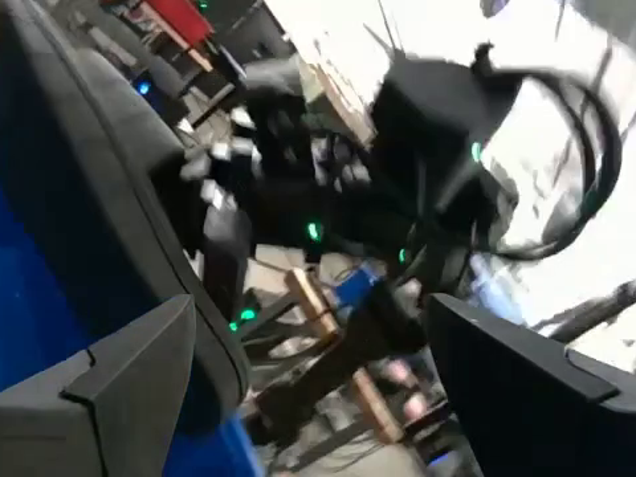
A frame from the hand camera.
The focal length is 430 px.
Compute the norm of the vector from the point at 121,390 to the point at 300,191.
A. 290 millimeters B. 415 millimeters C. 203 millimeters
C
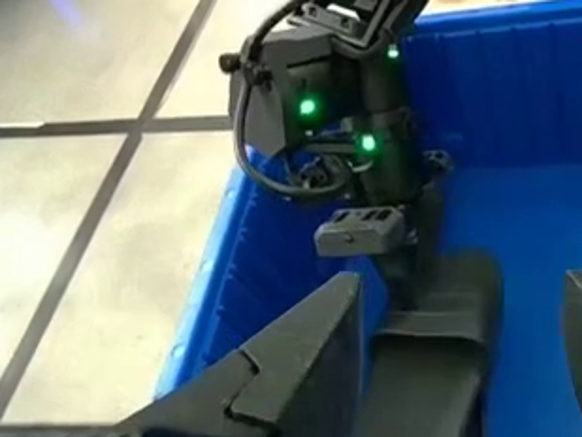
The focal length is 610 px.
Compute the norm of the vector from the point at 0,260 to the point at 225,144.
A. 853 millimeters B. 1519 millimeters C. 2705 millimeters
A
